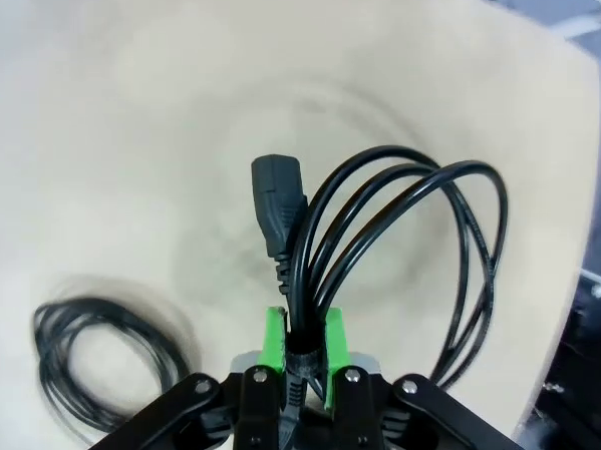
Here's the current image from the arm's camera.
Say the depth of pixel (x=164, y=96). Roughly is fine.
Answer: 22 cm
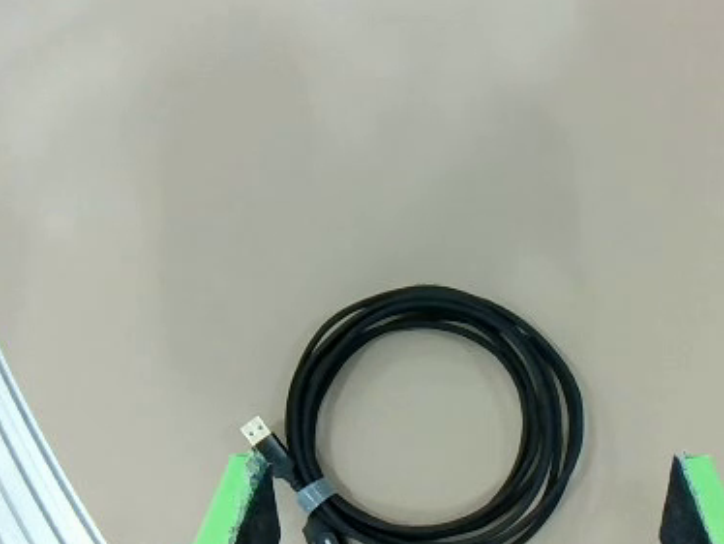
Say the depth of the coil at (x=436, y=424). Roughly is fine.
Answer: 37 cm
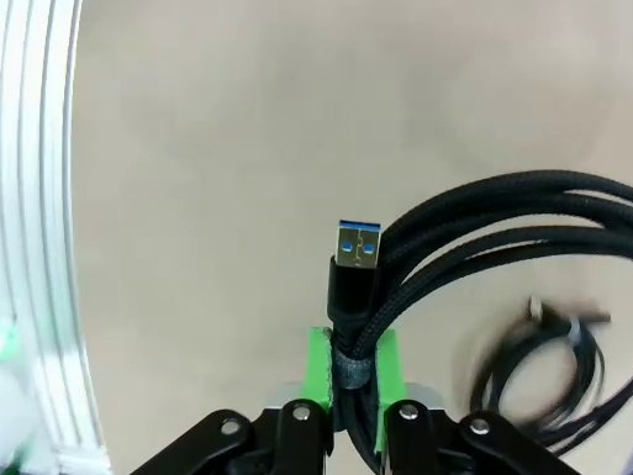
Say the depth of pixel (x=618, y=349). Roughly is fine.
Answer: 36 cm
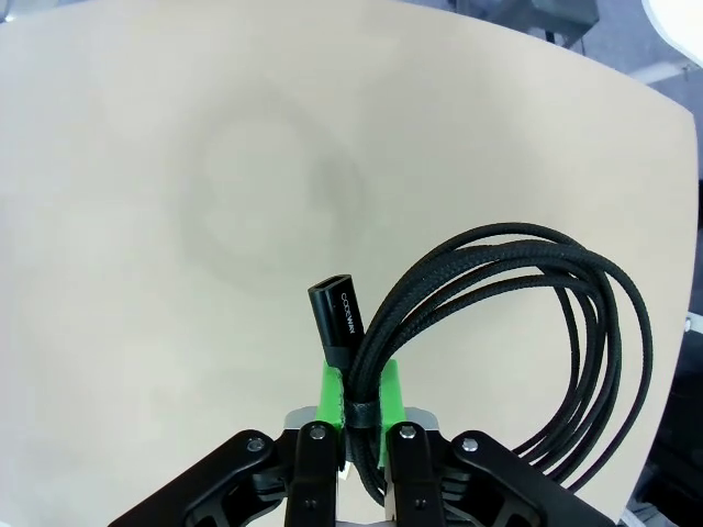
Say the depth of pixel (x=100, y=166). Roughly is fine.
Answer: 27 cm
